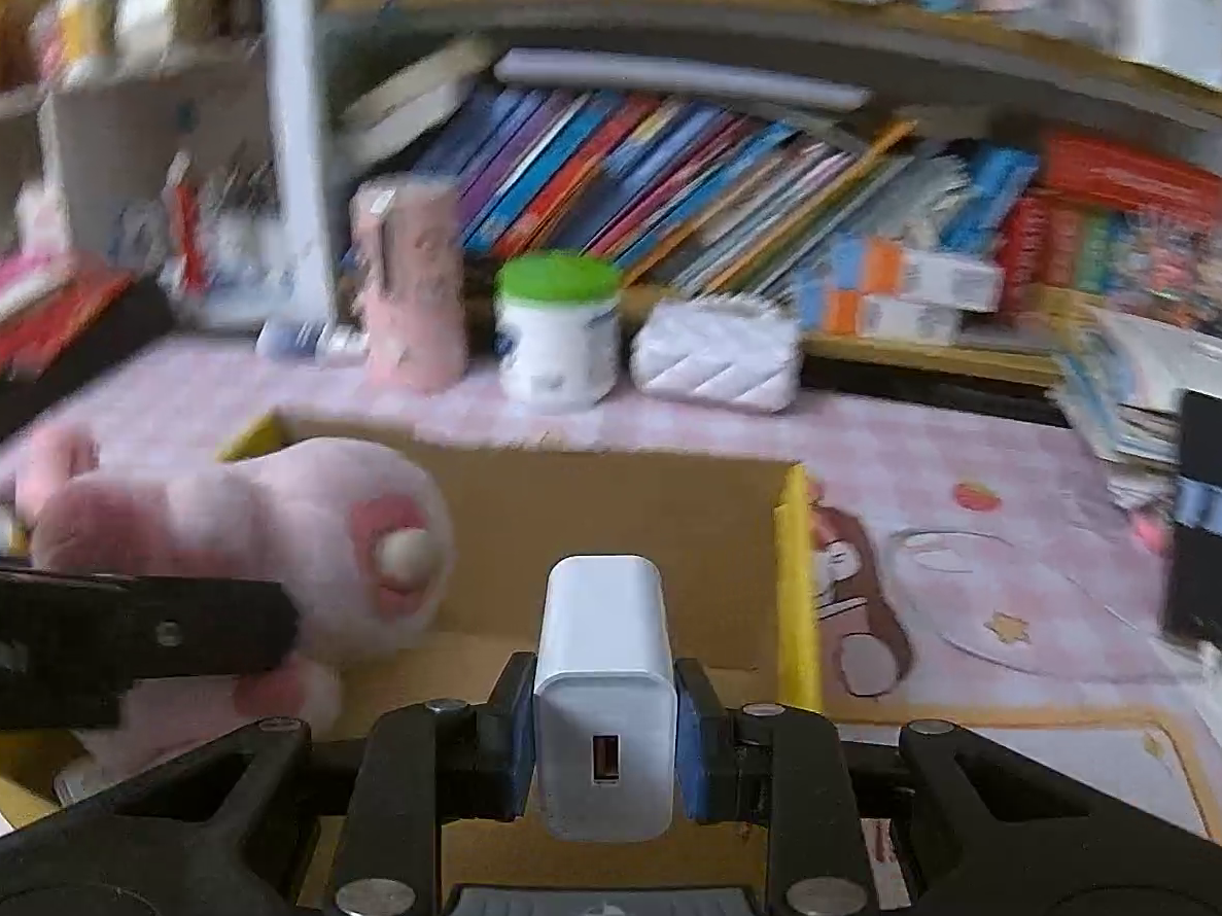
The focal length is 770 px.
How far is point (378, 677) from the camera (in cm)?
35.2
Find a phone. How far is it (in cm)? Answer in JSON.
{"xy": [1215, 518], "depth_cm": 35.4}
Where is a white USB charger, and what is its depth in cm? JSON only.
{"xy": [601, 693], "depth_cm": 11.4}
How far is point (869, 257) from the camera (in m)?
0.605
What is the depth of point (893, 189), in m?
0.615
